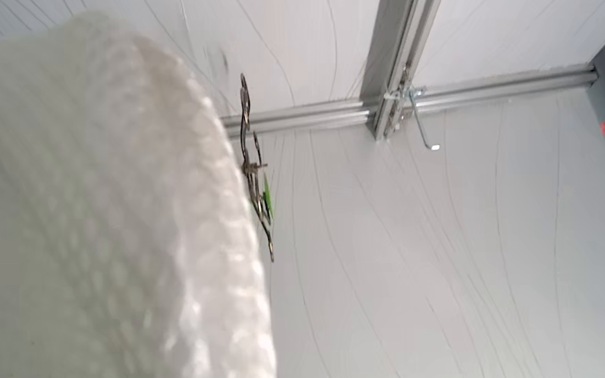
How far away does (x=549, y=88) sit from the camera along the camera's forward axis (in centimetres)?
88.8

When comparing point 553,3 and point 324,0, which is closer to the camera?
point 324,0

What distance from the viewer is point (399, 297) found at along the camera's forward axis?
76.7 cm

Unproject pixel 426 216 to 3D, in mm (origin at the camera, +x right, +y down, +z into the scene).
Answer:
(205, 45, 822)

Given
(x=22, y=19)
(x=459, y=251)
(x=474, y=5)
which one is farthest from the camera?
(x=459, y=251)

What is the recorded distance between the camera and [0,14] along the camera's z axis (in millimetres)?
571

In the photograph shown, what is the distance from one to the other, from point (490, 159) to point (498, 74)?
0.454ft

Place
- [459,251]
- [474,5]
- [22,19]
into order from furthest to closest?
1. [459,251]
2. [474,5]
3. [22,19]

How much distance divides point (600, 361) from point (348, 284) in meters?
0.384

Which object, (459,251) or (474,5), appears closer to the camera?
(474,5)

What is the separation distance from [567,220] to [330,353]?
444 millimetres

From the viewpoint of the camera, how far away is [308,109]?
0.867 meters

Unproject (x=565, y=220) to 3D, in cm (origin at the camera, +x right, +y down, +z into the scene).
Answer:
(42.7, 5.1, 82.0)

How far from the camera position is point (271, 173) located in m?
0.850

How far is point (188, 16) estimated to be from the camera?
630 millimetres

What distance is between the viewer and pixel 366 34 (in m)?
0.718

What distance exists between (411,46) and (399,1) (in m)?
0.058

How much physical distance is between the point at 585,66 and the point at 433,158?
300mm

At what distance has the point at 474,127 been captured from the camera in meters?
0.886

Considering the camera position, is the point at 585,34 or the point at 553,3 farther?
the point at 585,34

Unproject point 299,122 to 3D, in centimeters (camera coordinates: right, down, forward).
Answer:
(-1.1, -11.2, 86.5)

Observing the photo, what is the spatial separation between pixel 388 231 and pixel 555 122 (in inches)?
14.07

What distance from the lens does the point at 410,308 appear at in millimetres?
761
